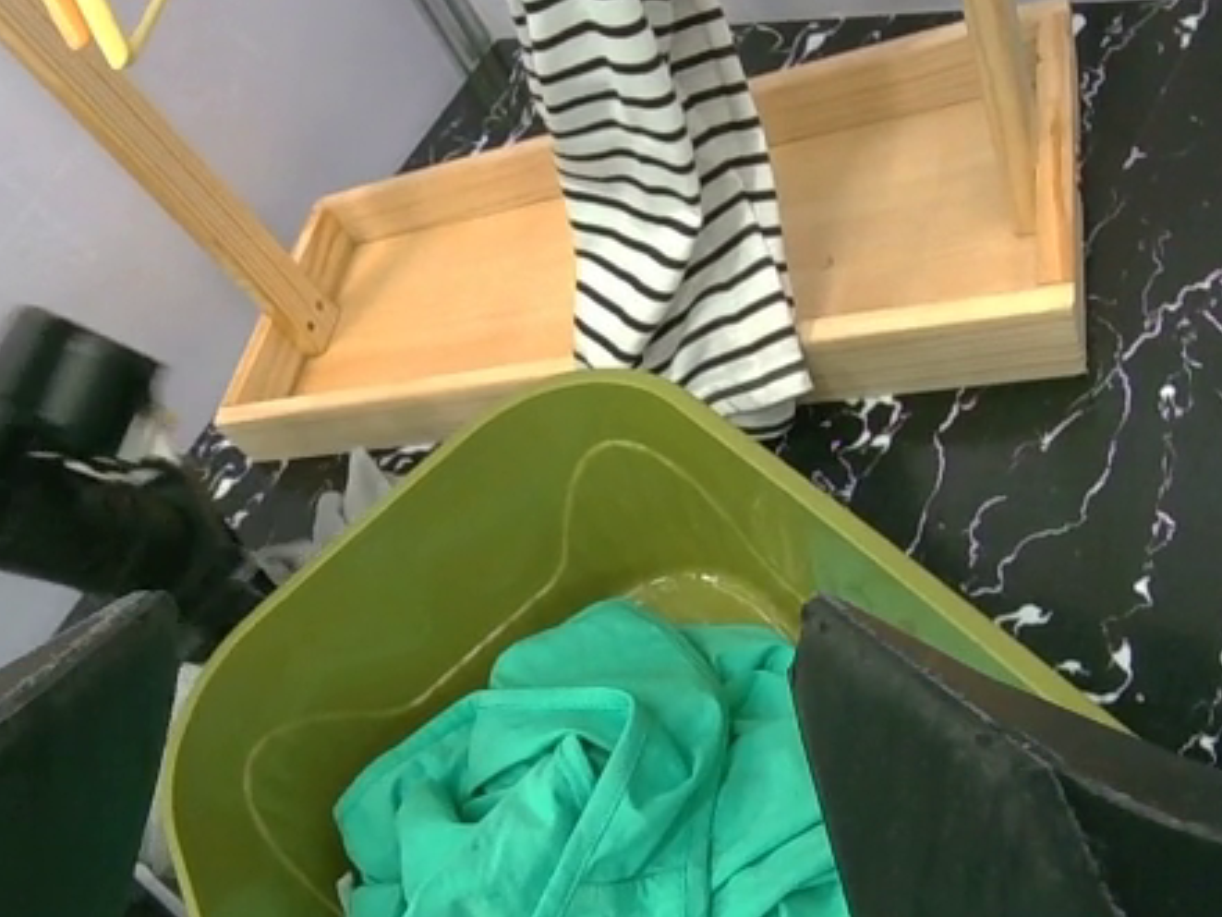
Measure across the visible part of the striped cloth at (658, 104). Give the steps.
True span ~ 10.3 cm
Opposite edges: (550, 129), (744, 85)
Span in the image = sqrt((744 - 550)**2 + (129 - 85)**2) = 199 px
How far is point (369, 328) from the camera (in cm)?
85.6
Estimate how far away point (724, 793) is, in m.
0.430
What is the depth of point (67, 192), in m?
0.804
